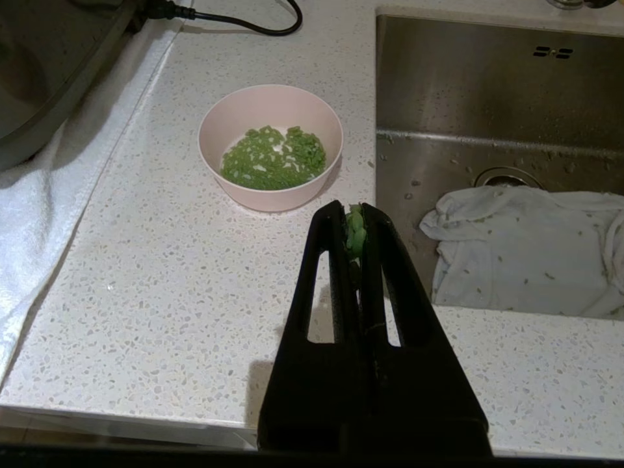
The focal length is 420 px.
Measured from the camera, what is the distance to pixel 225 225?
0.340 m

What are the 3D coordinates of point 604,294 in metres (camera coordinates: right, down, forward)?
(0.371, 0.077, 0.528)

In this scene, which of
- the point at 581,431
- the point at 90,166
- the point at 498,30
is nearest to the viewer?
the point at 581,431

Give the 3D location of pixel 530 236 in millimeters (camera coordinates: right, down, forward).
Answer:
(291, 4, 559)

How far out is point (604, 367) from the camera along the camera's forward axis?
28.7 centimetres

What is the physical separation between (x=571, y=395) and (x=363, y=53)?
0.373 m

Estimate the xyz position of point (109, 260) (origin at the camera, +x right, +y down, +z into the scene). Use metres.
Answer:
(-0.154, 0.021, 0.320)

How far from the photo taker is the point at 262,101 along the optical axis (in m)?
0.373

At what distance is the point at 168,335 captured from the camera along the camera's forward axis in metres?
0.292

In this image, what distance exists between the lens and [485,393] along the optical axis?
10.87 inches

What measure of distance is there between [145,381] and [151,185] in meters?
0.163

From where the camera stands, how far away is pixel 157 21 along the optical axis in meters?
0.459

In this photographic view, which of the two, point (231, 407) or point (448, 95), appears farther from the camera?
point (448, 95)

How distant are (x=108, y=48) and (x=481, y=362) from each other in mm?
403

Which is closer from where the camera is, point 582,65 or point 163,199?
point 163,199

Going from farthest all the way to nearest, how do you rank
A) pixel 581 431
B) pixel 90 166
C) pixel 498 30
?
pixel 498 30 > pixel 90 166 > pixel 581 431

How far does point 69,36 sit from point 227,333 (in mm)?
253

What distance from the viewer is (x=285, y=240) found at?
33.4 centimetres

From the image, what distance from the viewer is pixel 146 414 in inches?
10.46

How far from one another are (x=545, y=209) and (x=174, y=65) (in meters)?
0.504

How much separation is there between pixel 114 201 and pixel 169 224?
55mm

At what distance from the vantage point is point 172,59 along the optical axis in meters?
0.439

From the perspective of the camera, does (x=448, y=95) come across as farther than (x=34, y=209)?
Yes
